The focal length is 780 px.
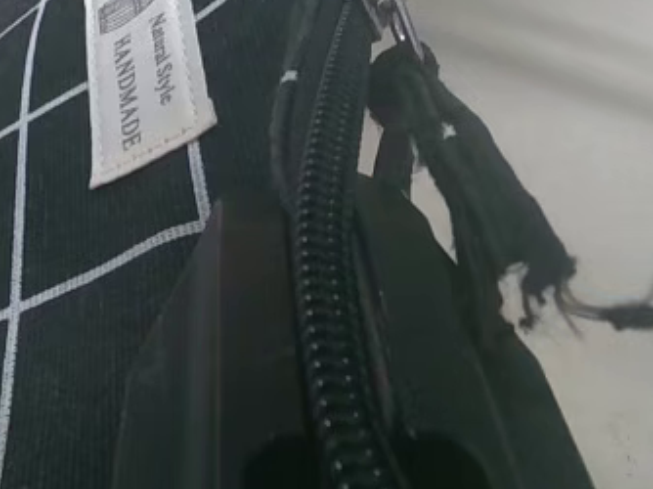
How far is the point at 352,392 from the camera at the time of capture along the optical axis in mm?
65

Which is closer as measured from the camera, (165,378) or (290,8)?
(165,378)

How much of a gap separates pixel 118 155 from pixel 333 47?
47mm

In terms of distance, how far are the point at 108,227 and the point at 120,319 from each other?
0.017 metres

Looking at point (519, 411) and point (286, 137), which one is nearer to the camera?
point (519, 411)

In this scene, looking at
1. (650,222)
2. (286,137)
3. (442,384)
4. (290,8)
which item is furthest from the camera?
(650,222)

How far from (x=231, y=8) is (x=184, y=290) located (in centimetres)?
6.7

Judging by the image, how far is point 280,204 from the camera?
0.259ft

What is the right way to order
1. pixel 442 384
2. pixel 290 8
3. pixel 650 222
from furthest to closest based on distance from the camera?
pixel 650 222 > pixel 290 8 > pixel 442 384

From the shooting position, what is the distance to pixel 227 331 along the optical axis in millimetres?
67

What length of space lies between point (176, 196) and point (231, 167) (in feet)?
0.037

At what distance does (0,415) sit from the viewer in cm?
11.1

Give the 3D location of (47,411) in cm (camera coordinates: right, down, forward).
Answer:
(-3.9, 2.3, 10.7)

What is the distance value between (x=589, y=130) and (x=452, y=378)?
17.1cm

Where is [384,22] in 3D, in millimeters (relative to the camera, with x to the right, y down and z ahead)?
(8, -31, 105)

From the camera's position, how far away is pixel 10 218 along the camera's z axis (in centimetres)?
13.4

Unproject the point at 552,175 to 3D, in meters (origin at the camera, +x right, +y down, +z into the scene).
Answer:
(0.057, -0.018, 0.205)

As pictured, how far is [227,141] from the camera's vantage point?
0.361 feet

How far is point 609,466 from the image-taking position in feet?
0.498

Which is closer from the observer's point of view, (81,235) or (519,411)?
(519,411)

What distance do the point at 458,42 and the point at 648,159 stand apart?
6.6 cm

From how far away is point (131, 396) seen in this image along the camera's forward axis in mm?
70

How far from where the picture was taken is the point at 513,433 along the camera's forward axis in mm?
66
